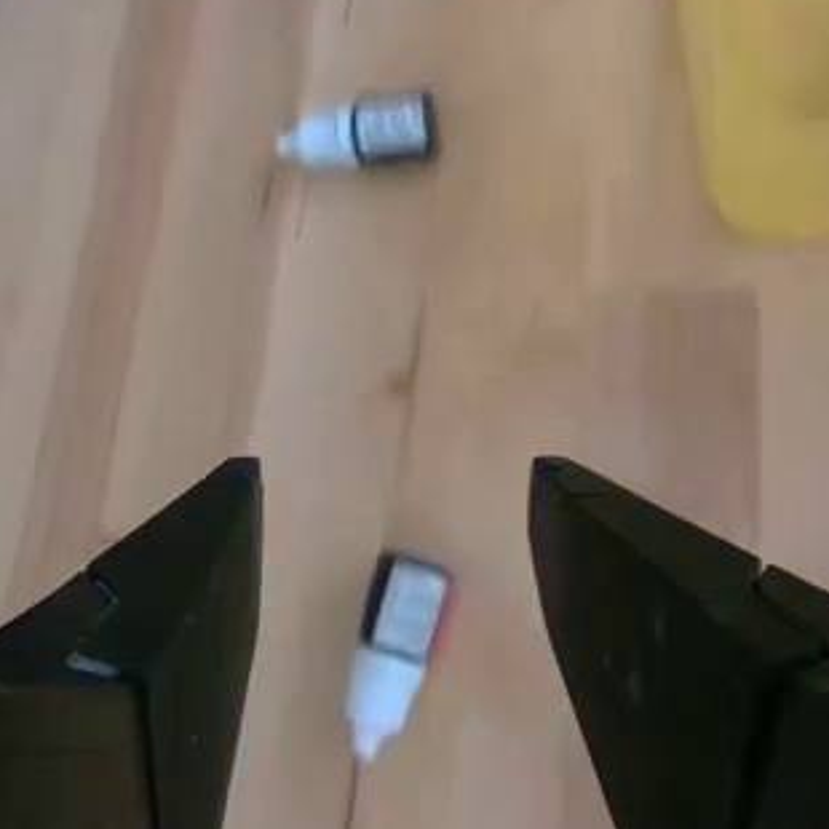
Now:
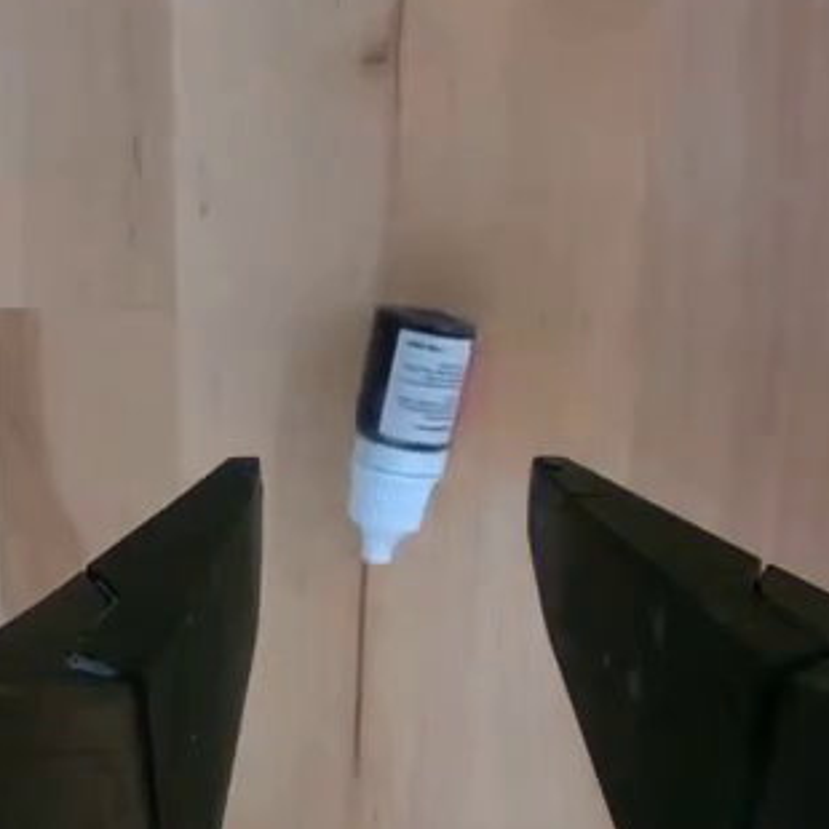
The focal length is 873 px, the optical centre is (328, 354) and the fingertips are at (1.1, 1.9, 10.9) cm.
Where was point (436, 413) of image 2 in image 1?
[417, 630]
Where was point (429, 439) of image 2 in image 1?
[411, 650]
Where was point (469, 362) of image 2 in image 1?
[443, 599]
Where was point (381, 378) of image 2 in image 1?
[377, 601]
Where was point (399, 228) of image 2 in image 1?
[403, 497]
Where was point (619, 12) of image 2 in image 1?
[559, 368]
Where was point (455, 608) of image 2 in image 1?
[426, 812]
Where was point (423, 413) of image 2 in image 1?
[408, 628]
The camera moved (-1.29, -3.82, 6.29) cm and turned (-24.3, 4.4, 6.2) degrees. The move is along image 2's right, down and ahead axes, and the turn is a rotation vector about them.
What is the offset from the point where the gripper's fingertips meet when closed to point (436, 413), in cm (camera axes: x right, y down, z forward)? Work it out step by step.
Same point in image 1: (417, 630)
Lens distortion: small
With the camera's turn undone = (417, 630) rotated by (24.3, -4.4, -6.2) degrees = (355, 244)
Parallax in y = 244 - 413 = -169 px
Pixels from centre = 244 - 354 = -110 px
Depth = (focal length · move down - pixels from centre · move ahead) / parallax = (873 · (-3.82) - (-110) · 6.29) / (-169) = (-3334.86 - (-691.9)) / (-169) = -2642.96 / (-169) = 15.6 cm
Right of the camera = (x - centre x) · depth / focal length = (436 - 328) · 15.6 / 873 = 1.9 cm
Down from the camera = (y - centre y) · depth / focal length = (413 - 354) · 15.6 / 873 = 1.1 cm
Offset = (right, down, depth) - fingertips = (1.9, 1.1, 15.6) - (1.1, 1.9, 10.9) = (0.8, -0.8, 4.7) cm
Between the fingers? no
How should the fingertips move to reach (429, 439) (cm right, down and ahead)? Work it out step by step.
Same point in image 1: (411, 650)
Lens distortion: small
With the camera's turn undone = (411, 650) rotated by (24.3, -4.4, -6.2) degrees = (351, 262)
Parallax in y = 262 - 439 = -177 px
Pixels from centre = 262 - 354 = -92 px
Depth = (focal length · move down - pixels from centre · move ahead) / parallax = (873 · (-3.82) - (-92) · 6.29) / (-177) = (-3334.86 - (-578.68)) / (-177) = -2756.18 / (-177) = 15.6 cm
Right of the camera = (x - centre x) · depth / focal length = (429 - 328) · 15.6 / 873 = 1.8 cm
Down from the camera = (y - centre y) · depth / focal length = (439 - 354) · 15.6 / 873 = 1.5 cm
Offset = (right, down, depth) - fingertips = (1.8, 1.5, 15.6) - (1.1, 1.9, 10.9) = (0.7, -0.4, 4.7) cm
Between the fingers? no
